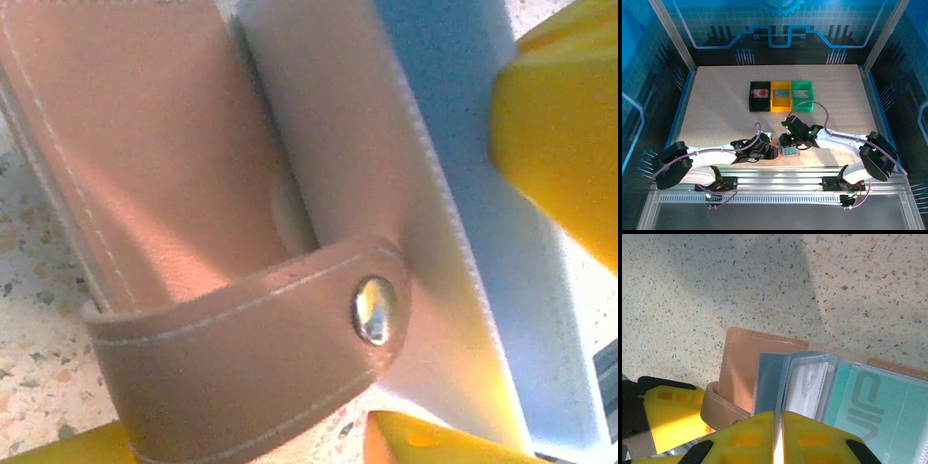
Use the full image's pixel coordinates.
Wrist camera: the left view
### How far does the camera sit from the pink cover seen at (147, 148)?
3.0 in, roughly.

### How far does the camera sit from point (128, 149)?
2.9 in, roughly.

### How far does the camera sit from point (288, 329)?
2.6 in, roughly.

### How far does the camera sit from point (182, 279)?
3.1 in, roughly.

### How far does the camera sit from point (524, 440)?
3.6 in, roughly.

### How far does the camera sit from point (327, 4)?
3.2 in, roughly.

